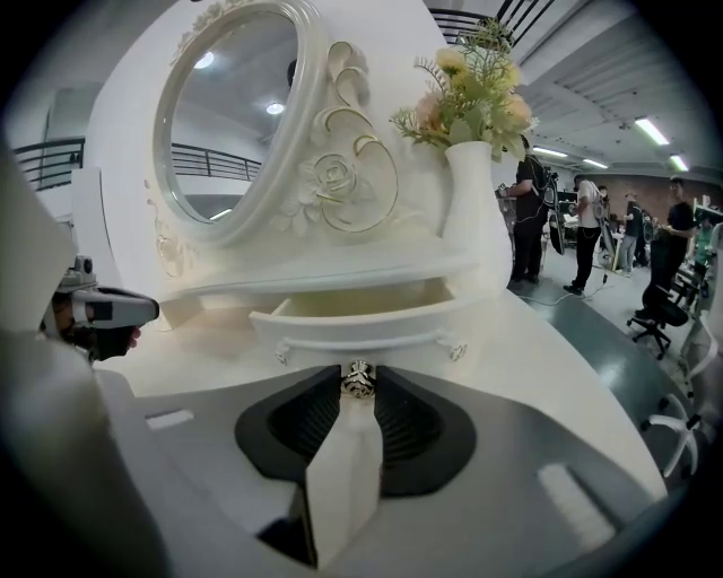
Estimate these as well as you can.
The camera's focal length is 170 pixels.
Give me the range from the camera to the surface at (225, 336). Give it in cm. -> Roughly 24.4 cm
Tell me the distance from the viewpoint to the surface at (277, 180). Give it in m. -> Roughly 0.215 m
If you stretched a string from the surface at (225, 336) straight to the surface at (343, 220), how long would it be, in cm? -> Roughly 27.7 cm
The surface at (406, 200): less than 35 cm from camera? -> Yes
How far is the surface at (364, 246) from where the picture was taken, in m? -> Roughly 0.237 m
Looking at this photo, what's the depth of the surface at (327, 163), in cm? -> Roughly 19.9 cm
